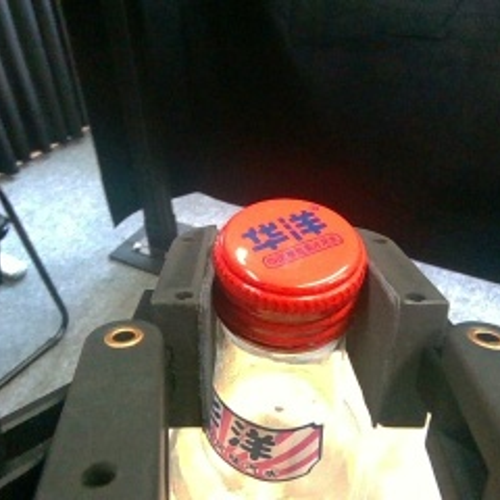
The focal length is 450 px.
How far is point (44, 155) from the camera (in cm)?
233.1
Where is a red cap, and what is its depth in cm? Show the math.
Pixel: (288, 248)
Edge pixels: (215, 250), (354, 296)
Size in pixels = √((354 − 215)² + (296 − 250)²) = 146 px
Physical size ≈ 2.9 cm
Depth = focal length × physical size / size in pixels = 450 × 2.9 / 146 = 8.9 cm
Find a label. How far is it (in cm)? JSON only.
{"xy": [271, 453], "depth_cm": 9.6}
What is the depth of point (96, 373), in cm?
6.3
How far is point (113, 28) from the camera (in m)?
1.217
